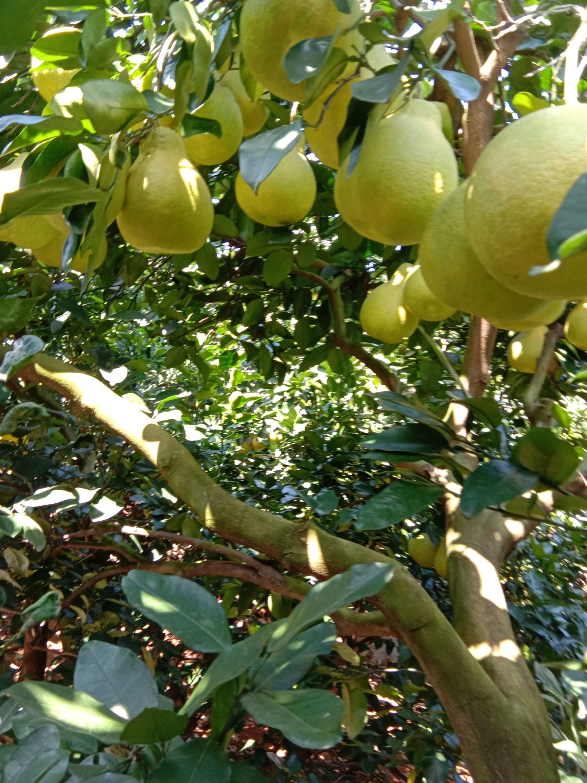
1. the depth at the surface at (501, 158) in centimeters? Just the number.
58.1
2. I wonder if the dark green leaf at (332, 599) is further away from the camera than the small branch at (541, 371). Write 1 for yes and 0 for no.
0
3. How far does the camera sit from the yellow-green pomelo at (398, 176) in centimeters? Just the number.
68.8
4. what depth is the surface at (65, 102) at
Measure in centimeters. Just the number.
69.1
